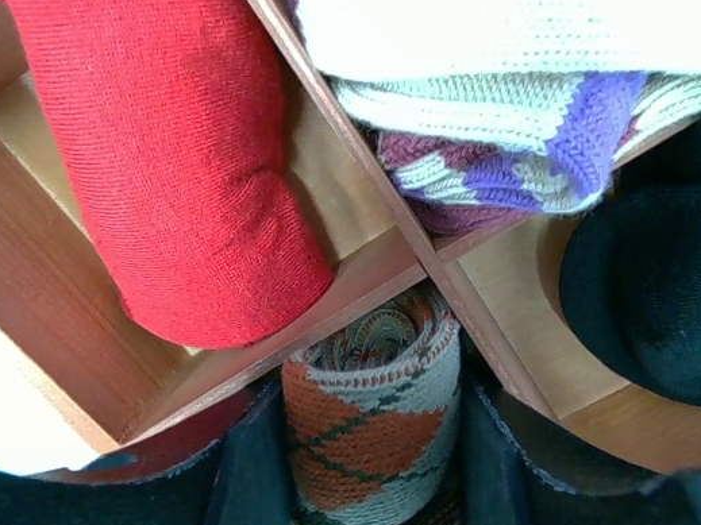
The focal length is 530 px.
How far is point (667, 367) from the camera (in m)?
0.13
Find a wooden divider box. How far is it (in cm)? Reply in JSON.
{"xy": [79, 338], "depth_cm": 12.8}
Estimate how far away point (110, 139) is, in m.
0.09
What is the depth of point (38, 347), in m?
0.12
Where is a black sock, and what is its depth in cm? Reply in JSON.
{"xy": [700, 284], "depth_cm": 10.5}
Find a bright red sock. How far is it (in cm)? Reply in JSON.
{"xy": [173, 149], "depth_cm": 9.6}
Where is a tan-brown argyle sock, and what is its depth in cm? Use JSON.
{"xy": [373, 432], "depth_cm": 10.5}
